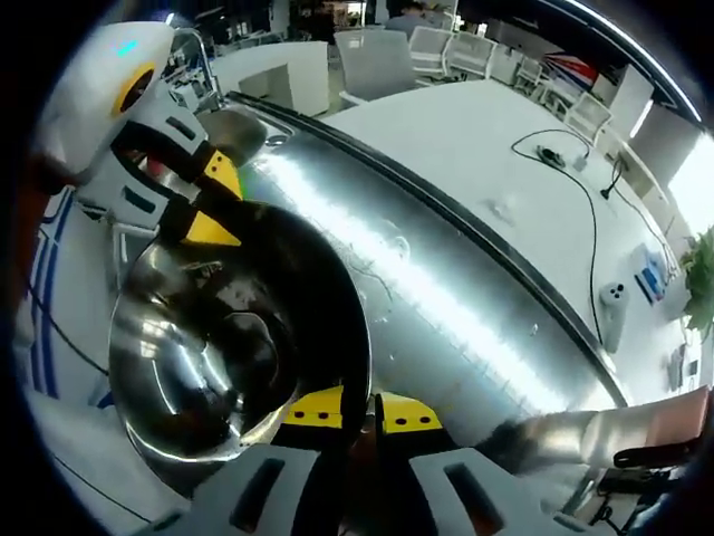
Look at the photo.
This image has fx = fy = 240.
Tell me the distance from the viewpoint to the white table at pixel 491,145. Give it in millimetres. Leave out the unit. 421
For this photo, is the spot at 364,125 or the spot at 324,144 closer to the camera? spot at 324,144
Work out how far the spot at 514,172 is from the camera's viewpoint. Give it in millimetres. Leave out the unit. 383
Out of the spot at 555,265 and the spot at 537,420, which is closer in? spot at 537,420
Estimate the distance from the camera to the spot at 404,347. Give it in millimetres. Leave out the unit. 190
What is the depth value of the spot at 472,367, in millimetres? Leave out the unit. 183
What's the length of the vector from the spot at 514,172 to the white table at pixel 491,145, in millimetres? Leave out the unit. 92
